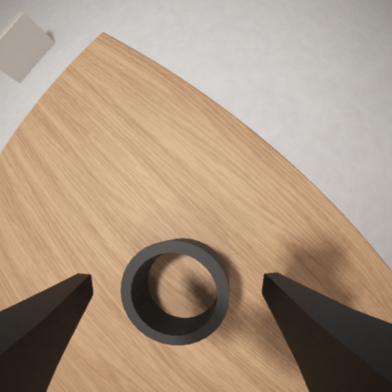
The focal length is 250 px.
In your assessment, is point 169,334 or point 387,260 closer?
point 169,334

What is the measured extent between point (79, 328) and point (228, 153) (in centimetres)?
27.3

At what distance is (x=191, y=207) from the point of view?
0.253m

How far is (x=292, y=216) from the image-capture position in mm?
238

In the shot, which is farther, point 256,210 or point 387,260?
point 387,260

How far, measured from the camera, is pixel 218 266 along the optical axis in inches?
7.68

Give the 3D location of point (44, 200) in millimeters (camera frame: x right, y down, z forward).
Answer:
(-197, 6, 279)

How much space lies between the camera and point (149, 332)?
195 mm

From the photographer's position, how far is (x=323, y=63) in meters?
1.077

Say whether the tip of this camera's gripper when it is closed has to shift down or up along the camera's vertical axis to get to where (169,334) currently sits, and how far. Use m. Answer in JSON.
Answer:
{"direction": "down", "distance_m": 0.074}

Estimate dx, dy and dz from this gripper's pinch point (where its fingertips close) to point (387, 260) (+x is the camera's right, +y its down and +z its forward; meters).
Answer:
(0.944, 0.255, 0.795)

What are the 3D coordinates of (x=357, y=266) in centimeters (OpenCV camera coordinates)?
(17.7, 7.5, 22.1)

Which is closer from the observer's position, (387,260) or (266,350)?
(266,350)

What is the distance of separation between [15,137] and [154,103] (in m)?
0.231

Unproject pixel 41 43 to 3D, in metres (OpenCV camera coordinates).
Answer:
(-1.061, -1.091, 1.266)

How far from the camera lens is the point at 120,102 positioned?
11.03 inches

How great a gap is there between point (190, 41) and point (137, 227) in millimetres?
1290

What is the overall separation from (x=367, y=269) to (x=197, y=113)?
0.844ft

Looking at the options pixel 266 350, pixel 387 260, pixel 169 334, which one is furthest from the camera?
pixel 387 260

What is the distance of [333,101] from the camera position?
1048 mm

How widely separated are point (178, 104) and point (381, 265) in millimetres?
297

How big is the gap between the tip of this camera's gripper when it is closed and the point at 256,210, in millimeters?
142

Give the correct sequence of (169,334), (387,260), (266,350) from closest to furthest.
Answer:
(169,334) → (266,350) → (387,260)

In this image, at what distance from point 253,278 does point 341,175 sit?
100.1 centimetres

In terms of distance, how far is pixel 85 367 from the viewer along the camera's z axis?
24.4cm

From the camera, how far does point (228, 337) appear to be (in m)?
0.230
